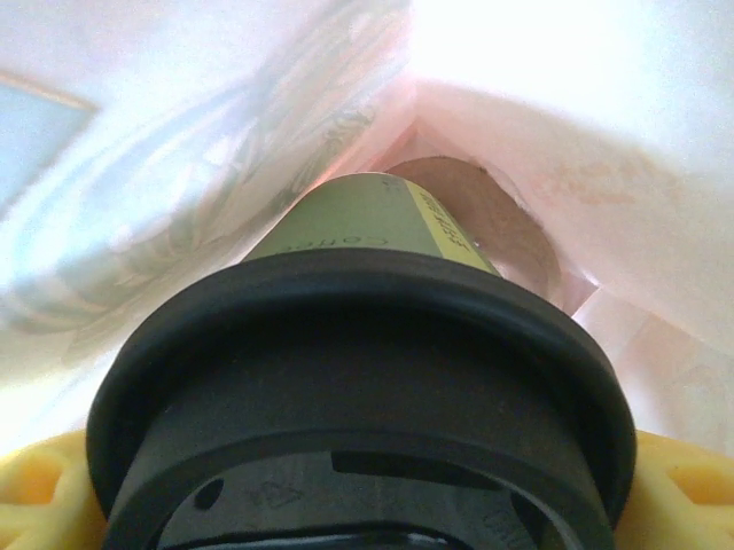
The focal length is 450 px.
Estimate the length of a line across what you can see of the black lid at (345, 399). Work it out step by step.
Physical span ~ 7.4 cm
Opposite edges: (95, 399), (623, 399)
Apparent span = 623 - 95 = 528 px
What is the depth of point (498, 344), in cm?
6.1
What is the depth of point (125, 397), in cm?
6.3
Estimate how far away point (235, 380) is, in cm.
5.5
